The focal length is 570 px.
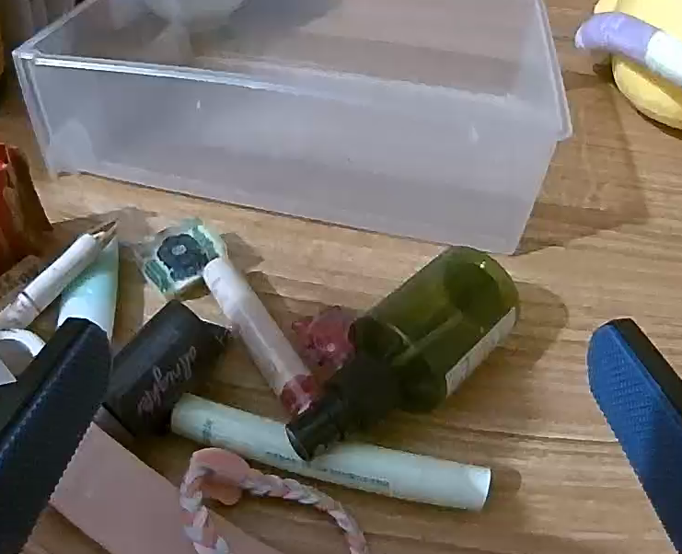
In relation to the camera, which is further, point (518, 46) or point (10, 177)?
point (518, 46)

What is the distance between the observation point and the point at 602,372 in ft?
0.349

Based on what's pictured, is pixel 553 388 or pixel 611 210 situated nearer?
pixel 553 388

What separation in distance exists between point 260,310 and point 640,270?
7.08 inches

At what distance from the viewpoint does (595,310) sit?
0.237 metres

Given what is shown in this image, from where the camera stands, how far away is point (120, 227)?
0.264 meters

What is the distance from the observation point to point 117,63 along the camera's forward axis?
0.225 meters

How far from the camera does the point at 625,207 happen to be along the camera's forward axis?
0.284 m

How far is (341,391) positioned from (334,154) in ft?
0.349

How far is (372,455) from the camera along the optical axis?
176 mm

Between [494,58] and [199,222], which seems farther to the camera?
[494,58]

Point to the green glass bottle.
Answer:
(441, 325)

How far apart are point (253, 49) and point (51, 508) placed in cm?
31.8

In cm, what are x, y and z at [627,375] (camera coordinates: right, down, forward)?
(5.2, 2.0, 9.5)

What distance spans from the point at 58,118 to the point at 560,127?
0.238 meters

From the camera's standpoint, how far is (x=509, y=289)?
0.203m

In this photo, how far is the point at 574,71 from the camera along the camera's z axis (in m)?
0.387

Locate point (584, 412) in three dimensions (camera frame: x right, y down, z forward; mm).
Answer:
(93, 56, 202)
